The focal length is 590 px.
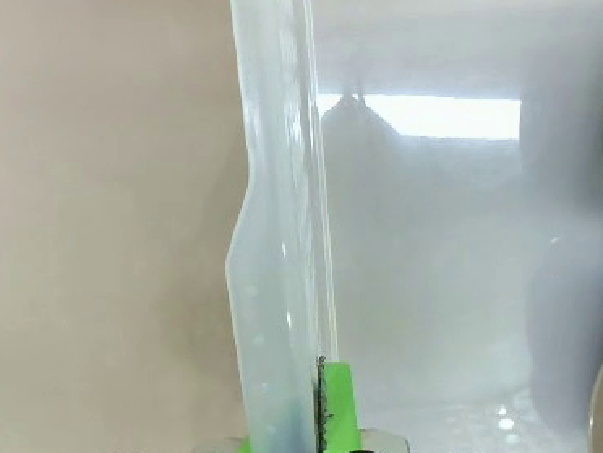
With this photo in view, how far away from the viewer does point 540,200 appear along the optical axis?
0.185 metres

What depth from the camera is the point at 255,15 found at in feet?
0.324

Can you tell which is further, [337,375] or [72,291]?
[72,291]

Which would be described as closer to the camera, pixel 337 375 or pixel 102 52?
pixel 337 375

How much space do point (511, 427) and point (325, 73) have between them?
14.9 cm

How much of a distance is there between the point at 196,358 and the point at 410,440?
8.6 centimetres

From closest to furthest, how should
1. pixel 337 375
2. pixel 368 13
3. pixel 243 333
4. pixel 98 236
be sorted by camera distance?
pixel 243 333 → pixel 337 375 → pixel 368 13 → pixel 98 236

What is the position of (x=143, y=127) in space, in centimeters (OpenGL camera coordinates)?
(-5.1, 3.2, -18.2)

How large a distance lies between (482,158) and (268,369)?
0.350 feet

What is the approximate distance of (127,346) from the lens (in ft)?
0.670

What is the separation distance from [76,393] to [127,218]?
7.6 cm

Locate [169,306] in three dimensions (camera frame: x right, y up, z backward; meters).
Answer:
(-0.046, -0.028, -0.200)

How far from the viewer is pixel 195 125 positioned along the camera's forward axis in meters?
0.181

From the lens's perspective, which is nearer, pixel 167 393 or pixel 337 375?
pixel 337 375

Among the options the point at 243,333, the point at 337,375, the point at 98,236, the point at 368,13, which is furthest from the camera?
the point at 98,236

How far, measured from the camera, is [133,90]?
0.585 feet

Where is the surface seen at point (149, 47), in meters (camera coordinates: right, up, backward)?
(-0.047, 0.056, -0.174)

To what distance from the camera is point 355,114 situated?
0.177 meters

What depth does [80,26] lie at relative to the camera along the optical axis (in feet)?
0.565

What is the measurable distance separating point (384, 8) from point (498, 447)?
0.547 feet

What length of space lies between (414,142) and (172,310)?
0.326 feet

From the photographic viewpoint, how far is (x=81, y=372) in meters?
0.208

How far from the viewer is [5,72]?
0.176m
